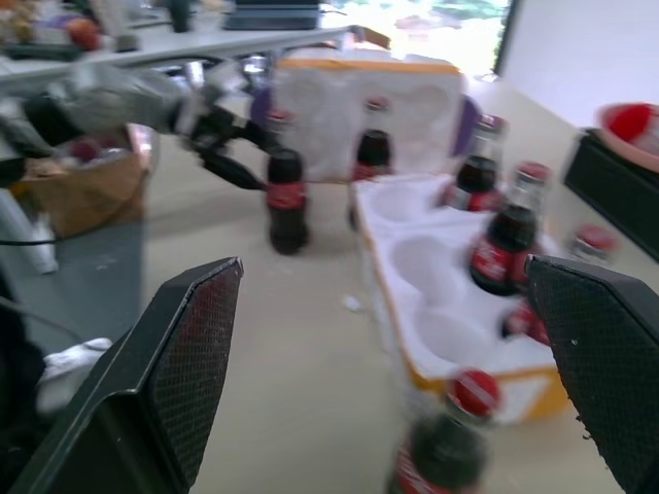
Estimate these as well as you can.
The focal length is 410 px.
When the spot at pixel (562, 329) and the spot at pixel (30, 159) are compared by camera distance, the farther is the spot at pixel (30, 159).
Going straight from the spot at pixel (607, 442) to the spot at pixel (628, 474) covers 0.6 centimetres.
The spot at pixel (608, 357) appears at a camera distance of 7.1 centimetres.
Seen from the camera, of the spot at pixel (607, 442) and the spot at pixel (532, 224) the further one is the spot at pixel (532, 224).
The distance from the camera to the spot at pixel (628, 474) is 6.7 centimetres.
